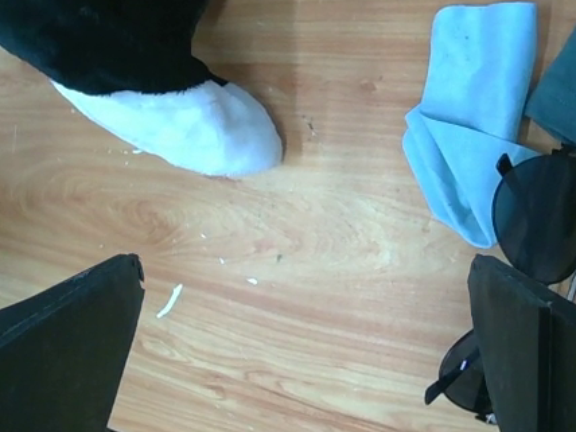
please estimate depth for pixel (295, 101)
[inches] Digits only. 13
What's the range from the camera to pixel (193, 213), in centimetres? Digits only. 39
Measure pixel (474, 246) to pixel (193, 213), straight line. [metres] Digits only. 0.19
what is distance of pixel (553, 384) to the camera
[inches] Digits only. 4
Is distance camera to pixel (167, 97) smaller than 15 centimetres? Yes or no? no
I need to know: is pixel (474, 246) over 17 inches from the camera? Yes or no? no
